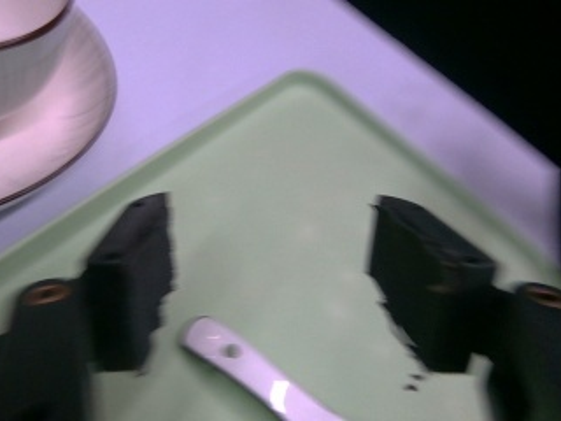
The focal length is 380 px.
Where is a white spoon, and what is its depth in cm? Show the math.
Location: (251, 372)
Endpoints: (252, 392), (273, 364)
Apparent size = √((273 − 252)² + (392 − 364)²) = 35 px
True size ≈ 1.4 cm
Depth = focal length × true size ÷ apparent size = 380 × 1.4 ÷ 35 = 15.2 cm
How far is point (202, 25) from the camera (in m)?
0.317
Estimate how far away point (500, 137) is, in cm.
43.3
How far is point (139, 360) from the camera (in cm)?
8.0
